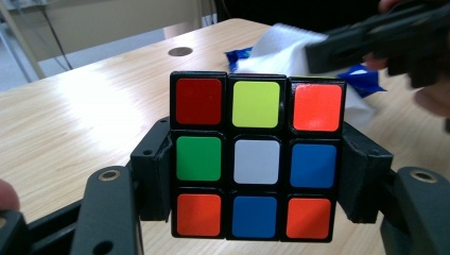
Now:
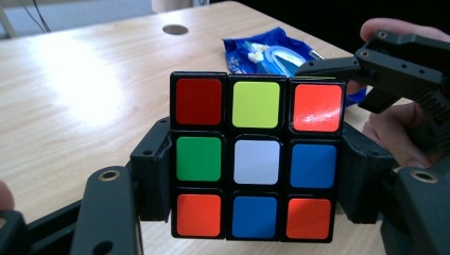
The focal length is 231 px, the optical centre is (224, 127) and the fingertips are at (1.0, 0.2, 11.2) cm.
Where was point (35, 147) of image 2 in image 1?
[50, 173]
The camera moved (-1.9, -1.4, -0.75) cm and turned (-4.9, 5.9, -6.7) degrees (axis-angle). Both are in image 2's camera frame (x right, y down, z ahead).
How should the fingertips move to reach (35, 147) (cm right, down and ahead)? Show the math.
Match in image 1: (50, 173)
Lens distortion: small
With the camera's turn undone = (50, 173) rotated by (4.9, -5.9, 6.7) degrees = (8, 132)
Parallax in x = 8 - 35 = -27 px
Pixels from centre = 8 - 224 = -216 px
Depth = (focal length * move right - pixels from centre * move ahead) / parallax = (231 * (-1.9) - (-216) * (-0.75)) / (-27) = (-438.9 - 162) / (-27) = -600.9 / (-27) = 22.3 cm
Right of the camera ~ -18.5 cm
Down from the camera ~ 1.9 cm
From the fingertips = (right, down, depth) - fingertips = (-18.5, 1.9, 22.3) - (1.0, 0.2, 11.2) = (-19.5, 1.7, 11.1) cm
Is that point where the fingertips would close? no
